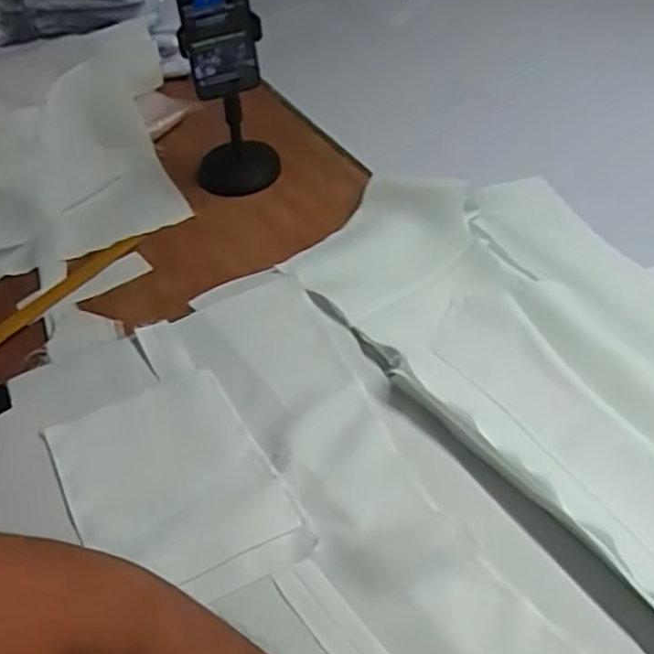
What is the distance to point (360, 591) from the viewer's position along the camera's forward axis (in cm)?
49.6

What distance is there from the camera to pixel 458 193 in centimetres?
79.1

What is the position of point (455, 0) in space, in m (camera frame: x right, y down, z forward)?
(0.262, -0.679, 1.542)

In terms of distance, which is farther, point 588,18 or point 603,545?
point 588,18

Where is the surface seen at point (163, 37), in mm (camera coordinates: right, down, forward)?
(-267, -455, 1095)

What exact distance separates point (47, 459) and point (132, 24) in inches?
29.89

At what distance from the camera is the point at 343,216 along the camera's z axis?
0.852 m

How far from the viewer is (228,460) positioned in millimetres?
571

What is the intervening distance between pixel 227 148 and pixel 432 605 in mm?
674

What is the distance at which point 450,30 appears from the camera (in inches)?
63.24

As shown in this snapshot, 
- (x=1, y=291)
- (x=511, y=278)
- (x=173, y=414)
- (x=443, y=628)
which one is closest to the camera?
(x=443, y=628)

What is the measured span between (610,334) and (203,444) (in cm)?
38.3

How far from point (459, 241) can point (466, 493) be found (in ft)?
1.013

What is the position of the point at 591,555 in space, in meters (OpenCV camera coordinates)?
(0.194, 0.173, 0.497)

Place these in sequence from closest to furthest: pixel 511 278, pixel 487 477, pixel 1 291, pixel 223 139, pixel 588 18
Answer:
pixel 487 477
pixel 511 278
pixel 1 291
pixel 223 139
pixel 588 18

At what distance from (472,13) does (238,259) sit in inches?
42.30

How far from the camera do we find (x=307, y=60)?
1.605 meters

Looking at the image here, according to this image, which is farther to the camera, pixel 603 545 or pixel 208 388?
pixel 208 388

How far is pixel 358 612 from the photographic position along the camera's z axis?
1.593ft

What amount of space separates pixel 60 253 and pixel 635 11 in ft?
4.738

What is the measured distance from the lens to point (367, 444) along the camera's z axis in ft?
1.923

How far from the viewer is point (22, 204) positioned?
84.4 centimetres

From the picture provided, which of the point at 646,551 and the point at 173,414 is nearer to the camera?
the point at 646,551
